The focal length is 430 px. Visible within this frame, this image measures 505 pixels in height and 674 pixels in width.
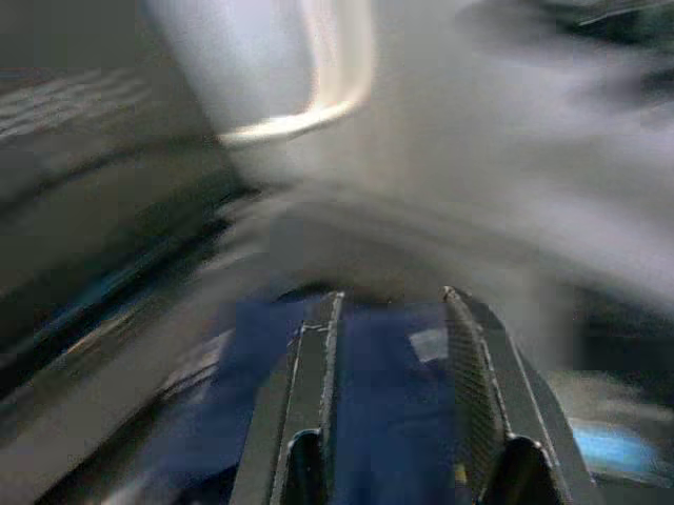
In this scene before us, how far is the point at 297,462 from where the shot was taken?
0.067 meters

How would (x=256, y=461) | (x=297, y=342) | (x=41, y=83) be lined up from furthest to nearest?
(x=41, y=83) > (x=297, y=342) > (x=256, y=461)

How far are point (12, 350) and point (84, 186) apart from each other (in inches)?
4.77

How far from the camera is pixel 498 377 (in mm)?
75

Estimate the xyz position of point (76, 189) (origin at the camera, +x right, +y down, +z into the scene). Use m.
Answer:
(-0.179, -0.042, 0.290)

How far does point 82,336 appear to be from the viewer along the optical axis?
1.029 feet

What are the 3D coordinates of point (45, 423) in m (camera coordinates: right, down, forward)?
(-0.202, 0.118, 0.293)

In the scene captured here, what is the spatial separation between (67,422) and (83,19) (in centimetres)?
26.9

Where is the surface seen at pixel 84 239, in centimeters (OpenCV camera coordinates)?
(-18.1, -0.8, 30.3)

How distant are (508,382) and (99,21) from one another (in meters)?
0.311

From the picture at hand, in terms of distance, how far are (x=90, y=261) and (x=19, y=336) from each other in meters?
0.066

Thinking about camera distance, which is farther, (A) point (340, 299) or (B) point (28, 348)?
(B) point (28, 348)

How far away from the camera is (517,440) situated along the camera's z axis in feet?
0.218

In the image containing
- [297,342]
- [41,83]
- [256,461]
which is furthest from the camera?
[41,83]

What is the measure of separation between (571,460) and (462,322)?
0.033 m

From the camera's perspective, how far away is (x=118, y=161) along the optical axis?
0.990ft

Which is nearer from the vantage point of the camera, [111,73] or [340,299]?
[340,299]

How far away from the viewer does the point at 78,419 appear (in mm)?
306

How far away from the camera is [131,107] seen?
29.5cm

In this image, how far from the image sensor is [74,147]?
0.921ft

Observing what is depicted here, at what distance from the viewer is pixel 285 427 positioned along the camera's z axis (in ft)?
0.228

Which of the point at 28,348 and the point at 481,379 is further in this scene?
the point at 28,348

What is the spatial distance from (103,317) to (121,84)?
0.169 meters
